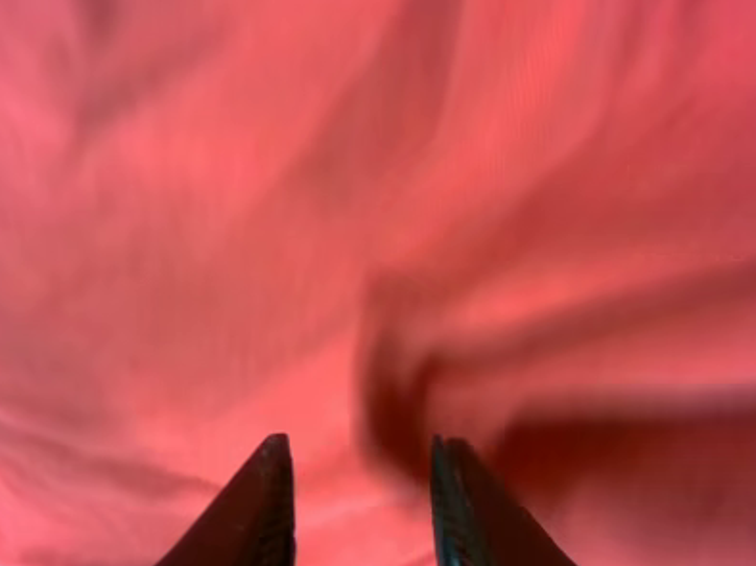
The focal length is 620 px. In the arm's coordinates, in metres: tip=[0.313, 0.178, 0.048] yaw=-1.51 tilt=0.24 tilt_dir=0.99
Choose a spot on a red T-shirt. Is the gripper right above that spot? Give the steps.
Red T-shirt: pixel (357, 171)
Where the gripper would land: (425, 306)
Gap right in the image ≈ -0.017 m
Gap up in the image ≈ 0.033 m
Image right, in the arm's axes = (cos(yaw), sin(yaw)) = (cos(-1.51), sin(-1.51)) = (0.061, -0.998)
Image up, in the arm's axes = (-sin(yaw), cos(yaw)) = (0.998, 0.061)
Move = gap right × image right + gap up × image up = -0.017 × (0.061, -0.998) + 0.033 × (0.998, 0.061) = (0.032, 0.019) m
Target = tip + move = (0.313, 0.178) + (0.032, 0.019) = (0.345, 0.197) m
Length of the move = √(0.032² + 0.019²) = 0.037 m
Lined up (within 0.02 m)? 0.037 ≥ 0.02, so no
